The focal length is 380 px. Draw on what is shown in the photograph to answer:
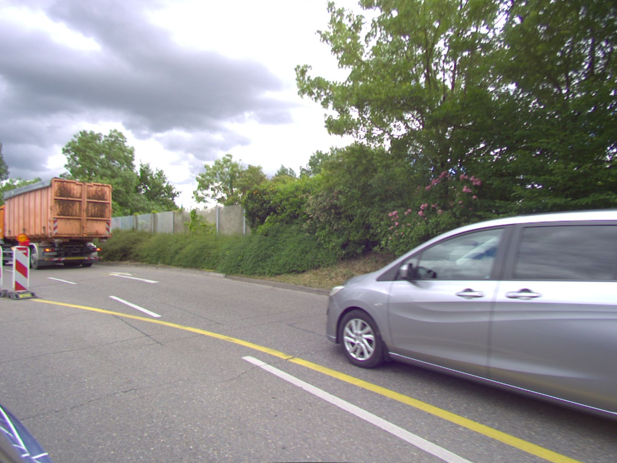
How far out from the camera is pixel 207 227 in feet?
57.8

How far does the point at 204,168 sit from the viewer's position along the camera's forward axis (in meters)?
18.5

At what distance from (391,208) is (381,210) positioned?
58cm

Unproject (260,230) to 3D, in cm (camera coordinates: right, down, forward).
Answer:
(-170, -4, 1363)

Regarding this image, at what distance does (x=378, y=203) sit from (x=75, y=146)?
159 feet

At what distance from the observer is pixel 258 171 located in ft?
54.3

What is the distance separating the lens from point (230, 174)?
18081 millimetres

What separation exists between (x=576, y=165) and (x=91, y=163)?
45.7 metres

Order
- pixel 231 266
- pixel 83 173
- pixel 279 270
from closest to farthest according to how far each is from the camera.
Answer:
1. pixel 279 270
2. pixel 231 266
3. pixel 83 173

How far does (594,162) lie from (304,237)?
25.1 feet

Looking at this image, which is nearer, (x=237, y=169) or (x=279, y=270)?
(x=279, y=270)

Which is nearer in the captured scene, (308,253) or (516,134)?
(516,134)

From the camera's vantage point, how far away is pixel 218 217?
17075 millimetres

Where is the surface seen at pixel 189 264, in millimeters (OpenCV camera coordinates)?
(-4676, 1279, 15191)

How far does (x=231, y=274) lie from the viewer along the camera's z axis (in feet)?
42.1

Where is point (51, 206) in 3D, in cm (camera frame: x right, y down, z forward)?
(-1063, -102, 1607)

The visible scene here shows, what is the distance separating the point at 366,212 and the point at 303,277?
2774mm

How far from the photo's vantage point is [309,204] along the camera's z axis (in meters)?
12.6

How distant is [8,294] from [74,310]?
4.02 meters

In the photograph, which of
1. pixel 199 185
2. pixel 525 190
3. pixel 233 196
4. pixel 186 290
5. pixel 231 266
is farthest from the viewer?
pixel 233 196

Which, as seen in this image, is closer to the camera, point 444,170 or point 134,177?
point 444,170

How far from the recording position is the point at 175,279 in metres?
14.0

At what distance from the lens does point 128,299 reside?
9.55 m
